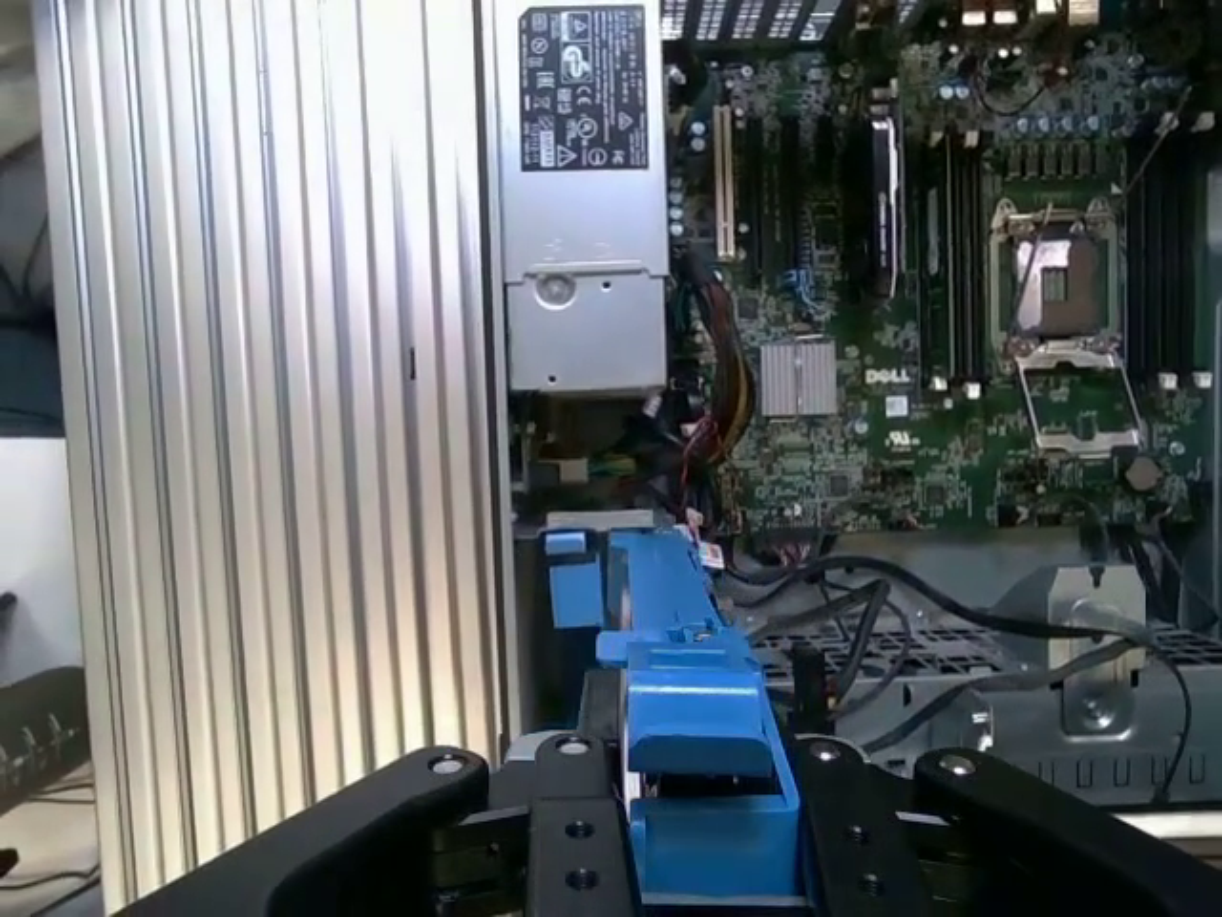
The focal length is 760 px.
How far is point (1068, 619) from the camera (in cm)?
37.3
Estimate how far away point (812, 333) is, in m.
0.451
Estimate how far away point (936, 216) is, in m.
0.443
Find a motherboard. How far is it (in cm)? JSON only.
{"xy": [948, 239], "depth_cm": 44.5}
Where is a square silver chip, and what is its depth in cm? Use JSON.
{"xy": [795, 367], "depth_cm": 44.7}
